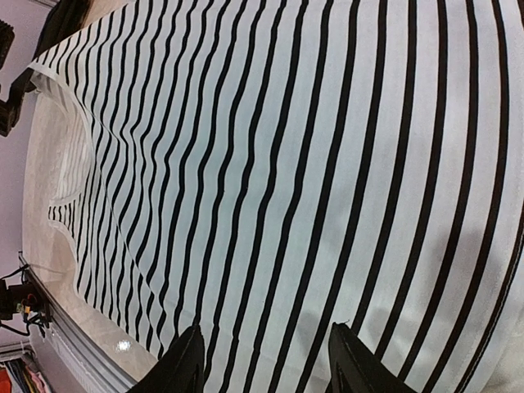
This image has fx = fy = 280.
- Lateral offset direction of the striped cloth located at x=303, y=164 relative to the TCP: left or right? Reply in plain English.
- That's right.
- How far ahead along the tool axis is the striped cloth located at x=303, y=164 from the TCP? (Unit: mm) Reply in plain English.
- Around 91 mm to go.
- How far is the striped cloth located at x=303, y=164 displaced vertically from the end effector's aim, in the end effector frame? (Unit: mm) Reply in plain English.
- 36 mm up relative to the gripper axis.
